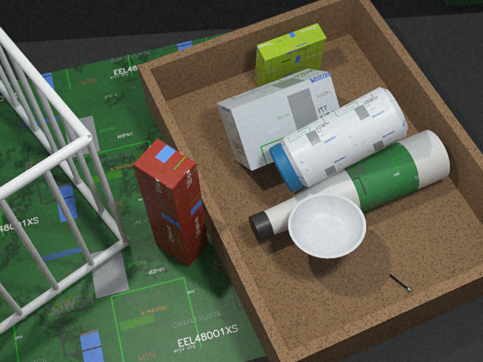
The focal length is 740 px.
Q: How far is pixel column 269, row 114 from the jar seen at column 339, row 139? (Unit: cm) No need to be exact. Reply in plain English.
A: Straight line: 9 centimeters.
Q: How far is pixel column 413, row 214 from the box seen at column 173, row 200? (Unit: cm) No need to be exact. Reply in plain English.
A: Straight line: 31 centimeters.
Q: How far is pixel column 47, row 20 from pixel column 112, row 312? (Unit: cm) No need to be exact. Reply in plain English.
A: Straight line: 162 centimeters.
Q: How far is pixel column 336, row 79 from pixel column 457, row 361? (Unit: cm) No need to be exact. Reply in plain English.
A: Straight line: 38 centimeters.
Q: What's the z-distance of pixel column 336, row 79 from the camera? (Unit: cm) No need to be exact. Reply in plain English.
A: Roughly 95 centimeters.
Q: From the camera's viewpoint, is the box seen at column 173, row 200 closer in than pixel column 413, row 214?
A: Yes
